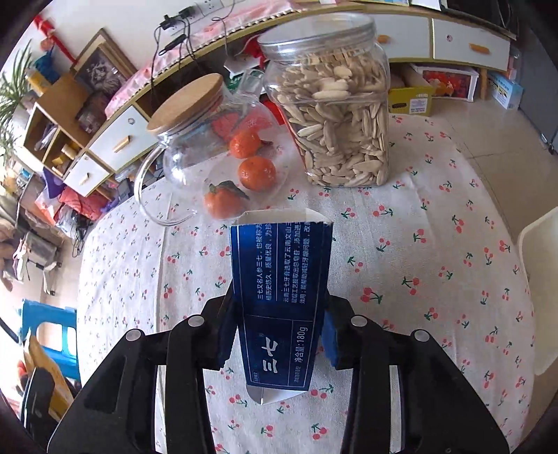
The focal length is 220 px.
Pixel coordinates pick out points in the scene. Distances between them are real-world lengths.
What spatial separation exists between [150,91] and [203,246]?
72.8cm

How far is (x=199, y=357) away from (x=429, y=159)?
261 mm

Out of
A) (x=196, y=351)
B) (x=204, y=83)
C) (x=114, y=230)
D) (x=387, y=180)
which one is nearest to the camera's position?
(x=196, y=351)

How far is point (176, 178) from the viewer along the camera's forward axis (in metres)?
0.207

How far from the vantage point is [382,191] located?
0.629ft

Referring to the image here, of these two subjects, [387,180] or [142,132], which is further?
[142,132]

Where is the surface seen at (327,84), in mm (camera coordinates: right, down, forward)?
(33, -97, 119)

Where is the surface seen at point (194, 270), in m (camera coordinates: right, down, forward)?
(-0.096, 0.048, 0.228)

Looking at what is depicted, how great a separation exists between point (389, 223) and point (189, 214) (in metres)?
0.235

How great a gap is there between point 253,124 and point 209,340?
18.1 cm

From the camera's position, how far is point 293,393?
0.124 metres

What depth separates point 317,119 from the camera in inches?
5.80

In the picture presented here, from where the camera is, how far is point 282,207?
22.2 centimetres

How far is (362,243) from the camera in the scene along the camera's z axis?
7.06 inches

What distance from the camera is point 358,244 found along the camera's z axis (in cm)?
18.0

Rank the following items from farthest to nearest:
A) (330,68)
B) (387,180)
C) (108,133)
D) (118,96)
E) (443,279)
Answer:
(108,133) > (118,96) > (387,180) > (443,279) > (330,68)

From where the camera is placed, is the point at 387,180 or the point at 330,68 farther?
the point at 387,180

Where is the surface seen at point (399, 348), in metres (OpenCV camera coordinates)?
(0.045, 0.045, 0.062)

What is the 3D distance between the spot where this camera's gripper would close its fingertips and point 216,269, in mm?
113

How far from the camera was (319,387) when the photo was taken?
13.9 centimetres

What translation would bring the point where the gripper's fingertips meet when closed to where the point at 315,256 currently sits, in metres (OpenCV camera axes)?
(0.014, -0.025, -0.042)

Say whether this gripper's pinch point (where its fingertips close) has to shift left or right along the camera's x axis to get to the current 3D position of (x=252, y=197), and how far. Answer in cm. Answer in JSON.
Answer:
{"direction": "left", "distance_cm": 3.0}

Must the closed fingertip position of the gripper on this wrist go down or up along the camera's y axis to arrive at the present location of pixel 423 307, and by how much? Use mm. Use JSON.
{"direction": "down", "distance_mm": 28}

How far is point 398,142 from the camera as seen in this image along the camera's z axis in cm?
20.7

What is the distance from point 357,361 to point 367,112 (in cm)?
15.9
